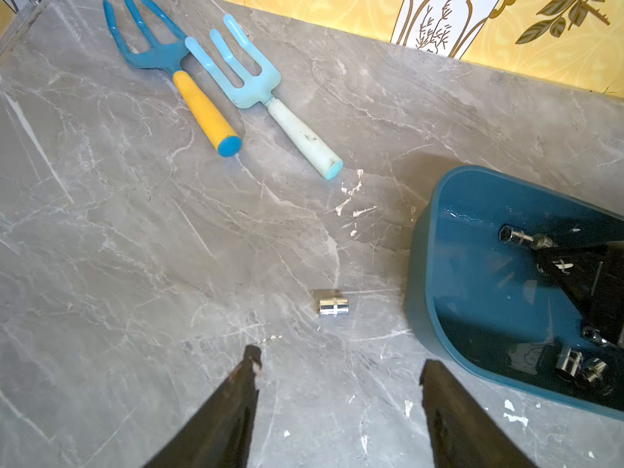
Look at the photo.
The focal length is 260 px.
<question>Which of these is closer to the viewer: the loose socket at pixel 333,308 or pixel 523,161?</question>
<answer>The loose socket at pixel 333,308</answer>
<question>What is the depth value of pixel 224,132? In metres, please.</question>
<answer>About 0.256 m</answer>
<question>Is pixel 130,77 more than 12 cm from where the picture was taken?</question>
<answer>Yes</answer>
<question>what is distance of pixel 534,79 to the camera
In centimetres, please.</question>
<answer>About 38.1 cm</answer>
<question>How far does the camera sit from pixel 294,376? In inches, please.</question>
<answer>About 8.4 in</answer>
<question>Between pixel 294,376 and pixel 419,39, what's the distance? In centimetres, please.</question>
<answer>About 46.1 cm</answer>
